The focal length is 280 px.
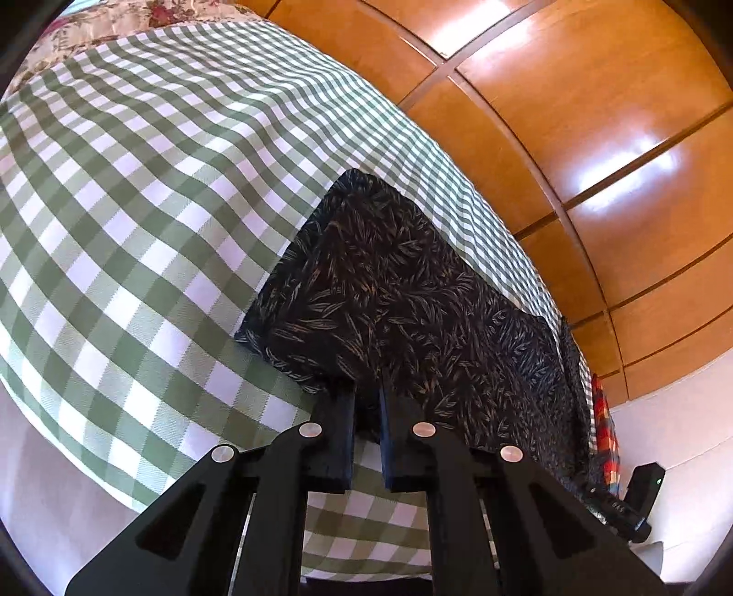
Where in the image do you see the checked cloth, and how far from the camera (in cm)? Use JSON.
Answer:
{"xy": [137, 193], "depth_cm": 10.3}

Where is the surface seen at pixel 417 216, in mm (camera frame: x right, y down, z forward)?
(44, -74, 225)

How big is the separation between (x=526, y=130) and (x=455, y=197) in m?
0.245

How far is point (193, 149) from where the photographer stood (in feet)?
0.443

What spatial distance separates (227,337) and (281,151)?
0.496 ft

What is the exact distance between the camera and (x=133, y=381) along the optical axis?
80 millimetres

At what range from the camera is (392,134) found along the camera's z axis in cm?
34.9

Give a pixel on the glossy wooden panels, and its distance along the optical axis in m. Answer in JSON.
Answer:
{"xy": [572, 114], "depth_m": 0.339}

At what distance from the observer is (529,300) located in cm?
45.2

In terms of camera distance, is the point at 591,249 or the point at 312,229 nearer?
the point at 312,229

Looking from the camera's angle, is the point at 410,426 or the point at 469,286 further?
the point at 469,286

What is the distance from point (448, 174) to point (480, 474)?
461mm

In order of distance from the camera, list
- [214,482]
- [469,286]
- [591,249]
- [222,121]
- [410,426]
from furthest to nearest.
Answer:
[591,249]
[469,286]
[222,121]
[410,426]
[214,482]

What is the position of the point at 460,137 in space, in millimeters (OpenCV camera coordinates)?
(186, -325, 458)

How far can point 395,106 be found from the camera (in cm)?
41.6

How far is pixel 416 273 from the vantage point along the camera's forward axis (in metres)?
0.207

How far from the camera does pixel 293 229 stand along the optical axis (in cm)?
16.7

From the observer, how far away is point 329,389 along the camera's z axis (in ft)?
0.366

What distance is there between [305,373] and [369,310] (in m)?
0.054
